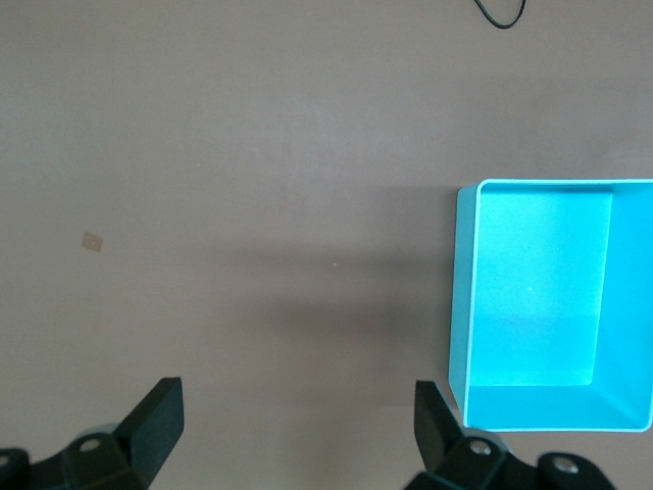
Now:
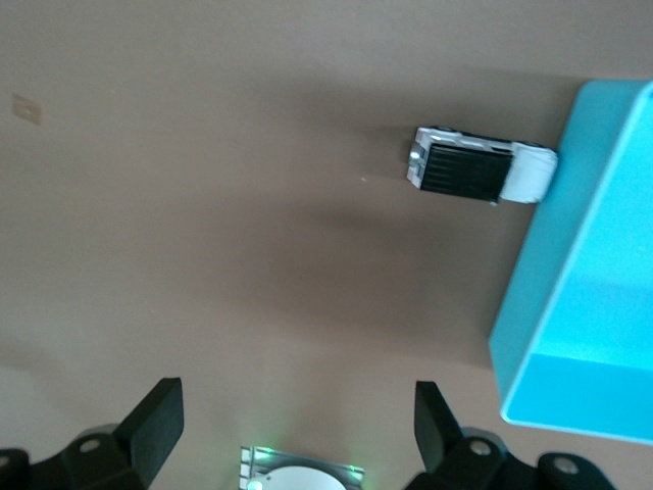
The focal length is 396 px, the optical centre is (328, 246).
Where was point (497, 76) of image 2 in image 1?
[407, 193]
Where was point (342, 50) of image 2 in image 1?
[311, 187]
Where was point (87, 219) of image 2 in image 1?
[125, 321]
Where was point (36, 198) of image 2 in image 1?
[86, 308]
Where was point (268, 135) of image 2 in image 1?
[266, 243]
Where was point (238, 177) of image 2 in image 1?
[245, 275]
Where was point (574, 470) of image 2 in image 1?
on the gripper
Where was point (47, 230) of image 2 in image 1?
[90, 334]
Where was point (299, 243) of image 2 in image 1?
[292, 320]
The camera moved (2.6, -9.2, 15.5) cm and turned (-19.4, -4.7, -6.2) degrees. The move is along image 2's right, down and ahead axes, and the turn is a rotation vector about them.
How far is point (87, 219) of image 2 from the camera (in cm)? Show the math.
Match in image 1: (125, 321)
Lens distortion: small
With the camera's turn undone = (125, 321) rotated by (19.4, 4.7, 6.2) degrees = (165, 165)
Disparity in x = 165 − 87 = 78 px
Pixels from centre = 165 − 328 = -163 px
Depth = (focal length × move right − pixels from centre × move ahead) / disparity = (396 × 2.6 − (-163) × 15.5) / 78 = (1029.6 − (-2526.5)) / 78 = 3556.1 / 78 = 45.6 cm
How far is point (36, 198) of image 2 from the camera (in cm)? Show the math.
Match in image 1: (86, 308)
Lens distortion: small
With the camera's turn undone = (86, 308) rotated by (19.4, 4.7, 6.2) degrees = (128, 149)
Disparity in x = 128 − 36 = 92 px
Pixels from centre = 128 − 328 = -200 px
Depth = (focal length × move right − pixels from centre × move ahead) / disparity = (396 × 2.6 − (-200) × 15.5) / 92 = (1029.6 − (-3100)) / 92 = 4129.6 / 92 = 44.9 cm
